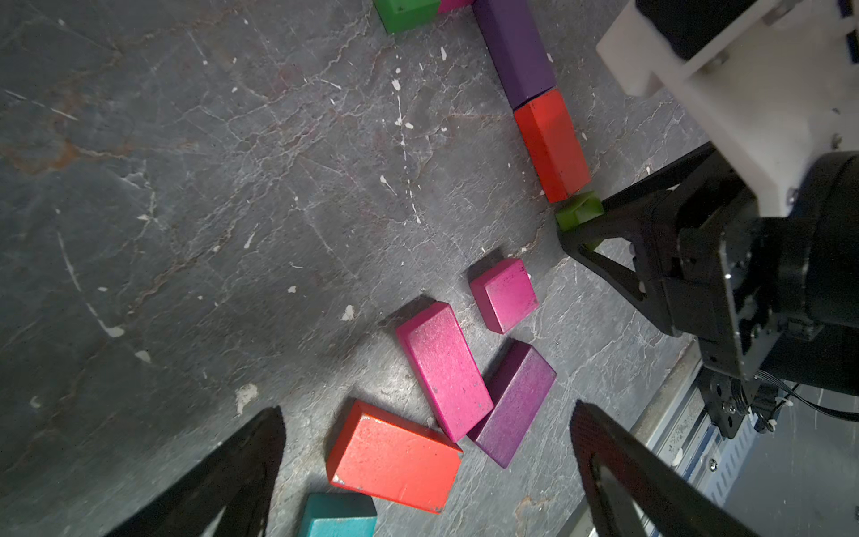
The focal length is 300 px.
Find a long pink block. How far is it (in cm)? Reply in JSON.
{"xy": [431, 336], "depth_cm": 14.8}
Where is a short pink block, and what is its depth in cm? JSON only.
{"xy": [502, 289], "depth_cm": 16.8}
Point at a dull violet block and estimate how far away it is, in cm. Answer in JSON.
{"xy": [523, 379], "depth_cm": 17.4}
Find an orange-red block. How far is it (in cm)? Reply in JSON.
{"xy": [392, 459], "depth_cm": 13.9}
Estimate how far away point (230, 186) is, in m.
0.127
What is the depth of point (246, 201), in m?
0.129
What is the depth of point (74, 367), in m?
0.106
